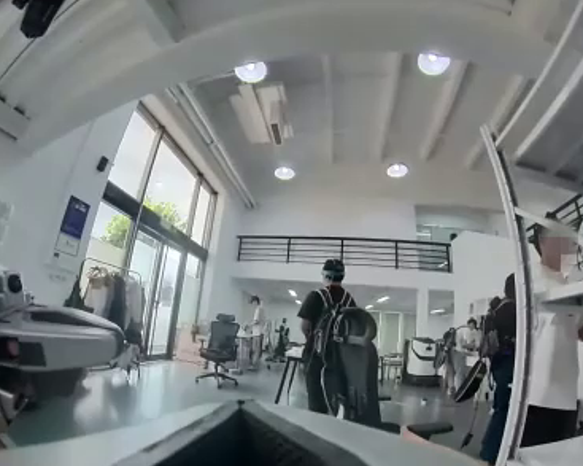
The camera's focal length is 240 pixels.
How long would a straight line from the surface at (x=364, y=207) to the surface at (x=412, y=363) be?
427 cm
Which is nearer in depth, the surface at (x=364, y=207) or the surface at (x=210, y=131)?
the surface at (x=210, y=131)
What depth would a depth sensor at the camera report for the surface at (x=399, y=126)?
629 cm
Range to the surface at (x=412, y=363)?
477 cm
